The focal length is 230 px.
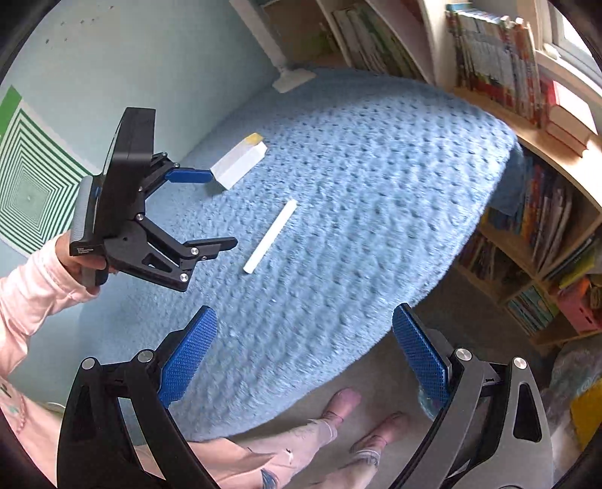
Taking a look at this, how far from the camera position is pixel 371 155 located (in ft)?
1.028

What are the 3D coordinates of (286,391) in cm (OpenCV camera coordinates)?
(-2.1, 17.1, 23.0)

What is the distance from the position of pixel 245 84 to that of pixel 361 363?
112.6 cm

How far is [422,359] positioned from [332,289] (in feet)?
0.592

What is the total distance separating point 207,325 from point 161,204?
59.2 cm

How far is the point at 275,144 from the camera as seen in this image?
0.426 m

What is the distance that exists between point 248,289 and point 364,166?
23.6 cm

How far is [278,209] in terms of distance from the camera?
34.3 cm

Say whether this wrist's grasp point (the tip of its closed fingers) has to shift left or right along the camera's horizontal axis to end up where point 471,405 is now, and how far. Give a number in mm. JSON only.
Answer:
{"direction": "right", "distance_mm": 48}

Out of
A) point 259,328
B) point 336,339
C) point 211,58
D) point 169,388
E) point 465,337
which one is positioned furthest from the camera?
point 465,337

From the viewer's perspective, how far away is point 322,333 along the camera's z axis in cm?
23.8

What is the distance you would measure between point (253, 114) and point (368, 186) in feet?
1.410

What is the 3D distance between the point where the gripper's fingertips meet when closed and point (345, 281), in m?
0.132

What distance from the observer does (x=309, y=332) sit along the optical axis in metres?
0.244

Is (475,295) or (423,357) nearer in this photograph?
(423,357)

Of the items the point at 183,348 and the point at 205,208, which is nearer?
the point at 183,348

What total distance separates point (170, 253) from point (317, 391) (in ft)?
3.132

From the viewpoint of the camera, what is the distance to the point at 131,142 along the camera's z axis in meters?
0.104

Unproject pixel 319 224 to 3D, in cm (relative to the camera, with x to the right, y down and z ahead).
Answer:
(2.1, -2.6, 30.0)

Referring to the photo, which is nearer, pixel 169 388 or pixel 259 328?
pixel 169 388

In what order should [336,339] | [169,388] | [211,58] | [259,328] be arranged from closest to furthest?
[169,388] < [336,339] < [259,328] < [211,58]

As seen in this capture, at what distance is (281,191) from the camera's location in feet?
1.168

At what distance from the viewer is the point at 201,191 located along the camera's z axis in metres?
0.473

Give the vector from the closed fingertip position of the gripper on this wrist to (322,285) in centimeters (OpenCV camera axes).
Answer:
(2.1, 1.0, 13.3)

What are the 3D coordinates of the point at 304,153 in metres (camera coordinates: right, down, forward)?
(0.001, -0.156, 0.375)

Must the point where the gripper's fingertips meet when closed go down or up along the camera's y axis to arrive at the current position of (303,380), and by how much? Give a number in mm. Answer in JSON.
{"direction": "down", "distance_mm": 118}

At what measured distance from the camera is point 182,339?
7.9 cm
